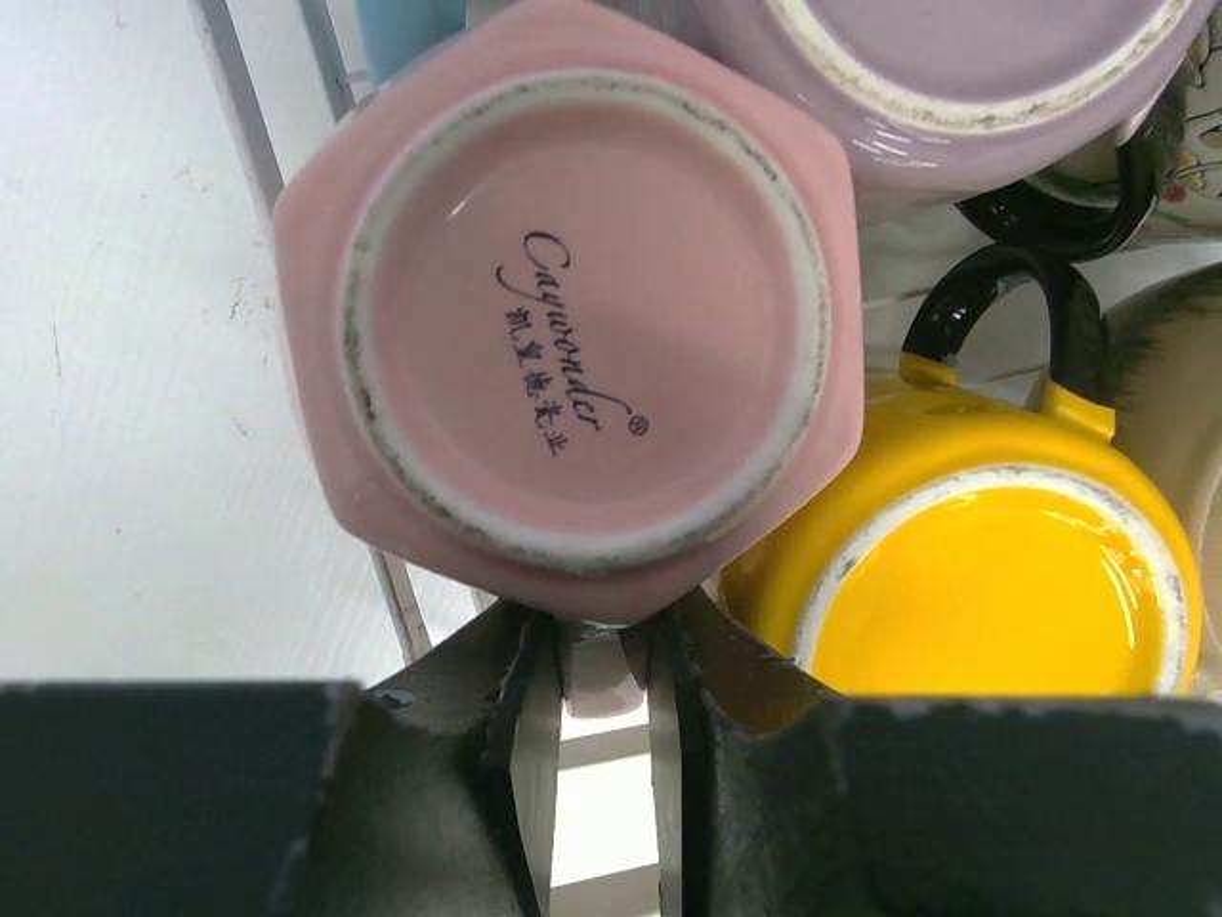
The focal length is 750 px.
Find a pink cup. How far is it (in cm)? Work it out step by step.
Location: (573, 287)
Edge pixels: (281, 311), (860, 311)
Apparent span = 860 − 281 = 579 px
Physical span ≈ 6.8 cm
Distance from the camera = focal length × physical span / apparent span = 750 × 6.8 / 579 = 8.8 cm
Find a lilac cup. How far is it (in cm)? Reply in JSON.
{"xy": [957, 58], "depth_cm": 10.0}
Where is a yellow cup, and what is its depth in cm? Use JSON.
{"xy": [993, 572], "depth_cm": 12.3}
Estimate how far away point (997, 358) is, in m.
0.243
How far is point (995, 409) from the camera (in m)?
0.124
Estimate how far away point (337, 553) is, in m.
0.243
